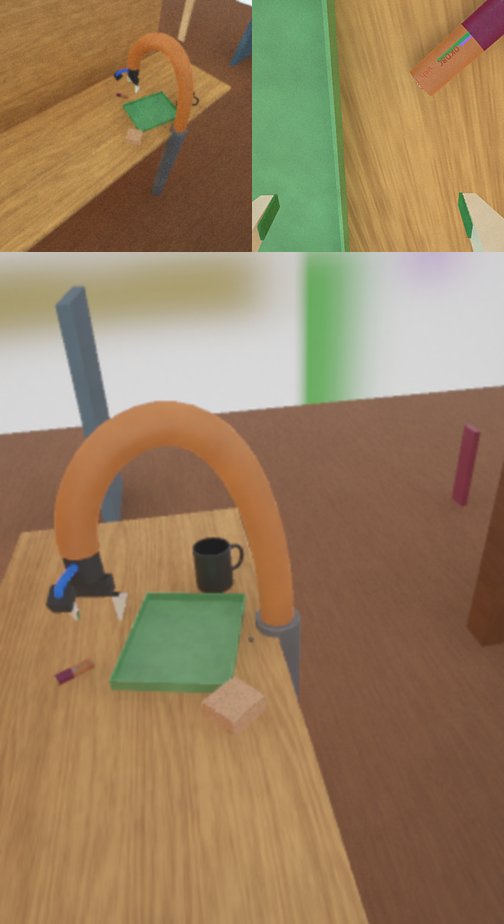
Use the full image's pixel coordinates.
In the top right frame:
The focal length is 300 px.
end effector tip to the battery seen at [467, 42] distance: 10.3 centimeters
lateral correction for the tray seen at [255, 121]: left
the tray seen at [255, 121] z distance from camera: 21.3 centimeters
